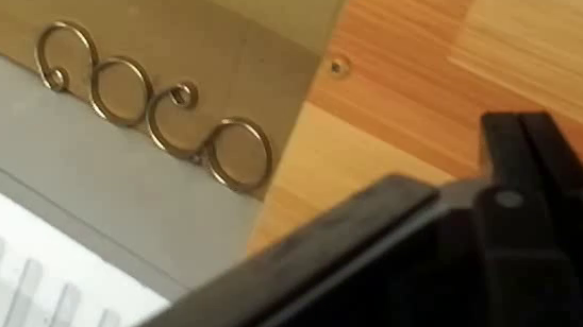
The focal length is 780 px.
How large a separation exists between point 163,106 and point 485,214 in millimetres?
303

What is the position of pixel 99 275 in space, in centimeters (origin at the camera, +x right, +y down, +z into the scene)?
(-6.9, 4.0, 30.3)

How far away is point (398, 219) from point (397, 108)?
0.124 meters

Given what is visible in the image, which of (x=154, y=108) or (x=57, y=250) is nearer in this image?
(x=57, y=250)

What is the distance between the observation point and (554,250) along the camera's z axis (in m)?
0.103

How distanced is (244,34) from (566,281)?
0.293 m

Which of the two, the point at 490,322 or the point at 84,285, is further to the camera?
the point at 84,285

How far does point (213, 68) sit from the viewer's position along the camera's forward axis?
1.268 feet

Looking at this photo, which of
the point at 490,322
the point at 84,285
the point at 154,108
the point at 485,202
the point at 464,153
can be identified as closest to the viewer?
the point at 490,322

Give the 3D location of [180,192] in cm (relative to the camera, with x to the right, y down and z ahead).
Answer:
(-5.0, 1.3, 37.2)

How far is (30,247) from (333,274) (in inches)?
9.12

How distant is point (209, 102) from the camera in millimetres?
393

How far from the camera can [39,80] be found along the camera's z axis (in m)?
0.436

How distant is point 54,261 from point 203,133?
111 millimetres

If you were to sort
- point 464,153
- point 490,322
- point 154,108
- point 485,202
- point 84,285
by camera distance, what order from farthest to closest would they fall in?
point 154,108, point 84,285, point 464,153, point 485,202, point 490,322

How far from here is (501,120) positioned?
158mm

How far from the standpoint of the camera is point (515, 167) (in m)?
0.136

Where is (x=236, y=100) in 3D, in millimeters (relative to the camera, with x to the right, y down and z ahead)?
(-26, -31, 384)

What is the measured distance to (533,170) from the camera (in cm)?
13.5

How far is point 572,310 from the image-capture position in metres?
0.090

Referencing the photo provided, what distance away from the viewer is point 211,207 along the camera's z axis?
36.9cm

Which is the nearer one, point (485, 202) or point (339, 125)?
point (485, 202)

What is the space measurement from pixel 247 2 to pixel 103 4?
0.084 meters
